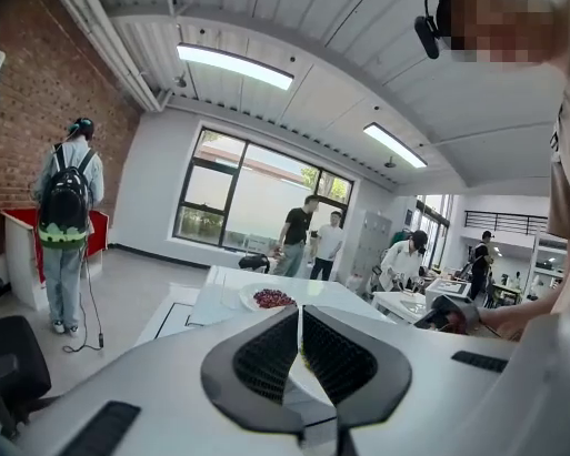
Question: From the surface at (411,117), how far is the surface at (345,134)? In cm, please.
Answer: approximately 125.7 cm

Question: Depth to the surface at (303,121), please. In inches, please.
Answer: approximately 100.8 in

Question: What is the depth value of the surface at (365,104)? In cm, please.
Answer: approximately 172.2 cm

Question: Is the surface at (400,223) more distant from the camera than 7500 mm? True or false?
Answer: false

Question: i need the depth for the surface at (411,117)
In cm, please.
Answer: approximately 146.0 cm

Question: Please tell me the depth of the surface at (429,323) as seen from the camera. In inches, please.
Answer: approximately 6.1 in

